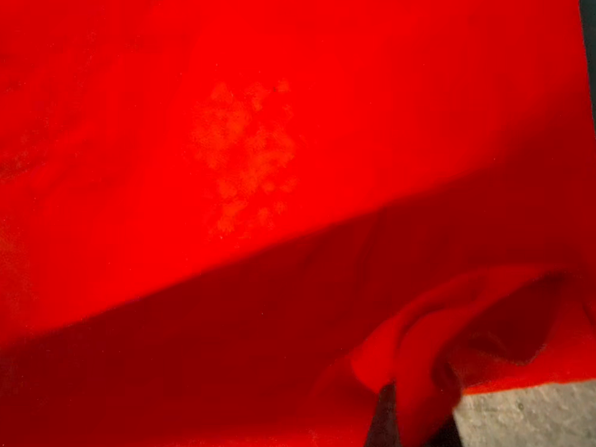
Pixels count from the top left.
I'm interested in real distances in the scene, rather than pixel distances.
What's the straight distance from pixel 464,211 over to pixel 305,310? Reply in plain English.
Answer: They're about 8.8 centimeters apart.
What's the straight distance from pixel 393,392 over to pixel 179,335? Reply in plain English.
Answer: They're about 18.5 centimeters apart.
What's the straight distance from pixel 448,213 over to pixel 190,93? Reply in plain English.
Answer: They're about 16.3 centimeters apart.
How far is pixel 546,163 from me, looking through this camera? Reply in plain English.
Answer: It's 13.5 centimeters away.
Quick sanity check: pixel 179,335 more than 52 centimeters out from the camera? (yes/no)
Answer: no
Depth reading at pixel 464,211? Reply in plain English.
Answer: Somewhere near 15.4 centimeters.
